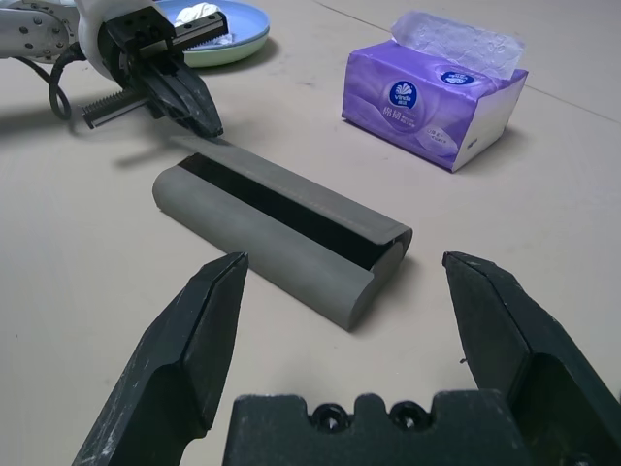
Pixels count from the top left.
[request] Depth estimate for the surface at (x=321, y=205), please. Use inches.
[reply] Approx. 8.7 inches
[request] Please tell me the depth of the surface at (x=107, y=378) as seen from the camera. Use inches.
[reply] Approx. 6.5 inches
[request] I need the depth offset of the surface at (x=89, y=25) relative to the surface at (x=427, y=295), please. Use inches.
[reply] Approx. 2.0 inches
[request] Distance, the surface at (x=107, y=378) to the surface at (x=114, y=335) in inches?
[reply] Approx. 0.9 inches
[request] distance camera the surface at (x=114, y=335)
Use inches.
[reply] Approx. 7.1 inches
[request] Give me the range from the camera to the surface at (x=270, y=312). Use inches.
[reply] Approx. 7.7 inches
[request] Work out how far the surface at (x=89, y=25) is from the surface at (x=427, y=295). Use inches.
[reply] Approx. 11.1 inches
